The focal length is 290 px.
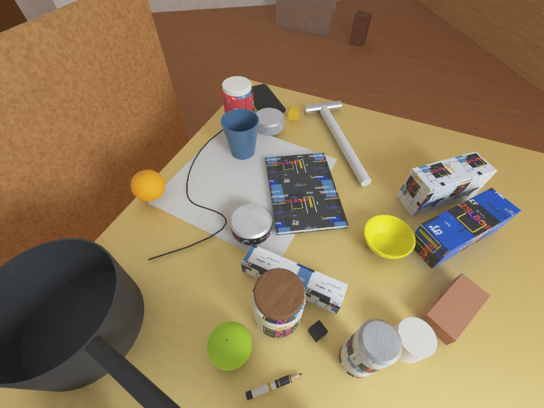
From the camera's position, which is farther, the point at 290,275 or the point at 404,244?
the point at 404,244

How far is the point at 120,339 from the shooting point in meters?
0.422

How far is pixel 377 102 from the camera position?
2114 millimetres

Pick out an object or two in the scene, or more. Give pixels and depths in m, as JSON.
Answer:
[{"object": "jar", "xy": [237, 94], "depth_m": 0.713}, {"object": "can", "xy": [270, 121], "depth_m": 0.760}, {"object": "cube", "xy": [294, 113], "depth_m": 0.804}, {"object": "cup", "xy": [241, 139], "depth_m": 0.657}]

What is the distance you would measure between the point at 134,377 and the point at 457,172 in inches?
25.43

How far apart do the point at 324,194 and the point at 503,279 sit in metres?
0.373

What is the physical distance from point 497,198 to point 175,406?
646 millimetres

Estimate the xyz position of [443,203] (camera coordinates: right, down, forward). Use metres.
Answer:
(0.376, -0.001, 0.623)

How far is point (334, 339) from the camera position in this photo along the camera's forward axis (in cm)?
47.1

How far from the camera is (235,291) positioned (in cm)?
51.9

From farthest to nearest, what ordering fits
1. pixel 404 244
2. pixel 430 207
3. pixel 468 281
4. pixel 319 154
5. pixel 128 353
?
1. pixel 319 154
2. pixel 430 207
3. pixel 404 244
4. pixel 468 281
5. pixel 128 353

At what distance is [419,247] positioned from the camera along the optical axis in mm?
557

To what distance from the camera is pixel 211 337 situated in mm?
422

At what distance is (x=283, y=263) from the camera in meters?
0.509

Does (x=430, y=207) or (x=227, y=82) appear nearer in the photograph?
(x=430, y=207)

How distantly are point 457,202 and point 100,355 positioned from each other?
722 millimetres

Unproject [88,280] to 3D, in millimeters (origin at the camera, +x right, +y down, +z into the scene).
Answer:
(-339, 141, 526)

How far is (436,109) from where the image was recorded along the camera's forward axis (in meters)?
2.068
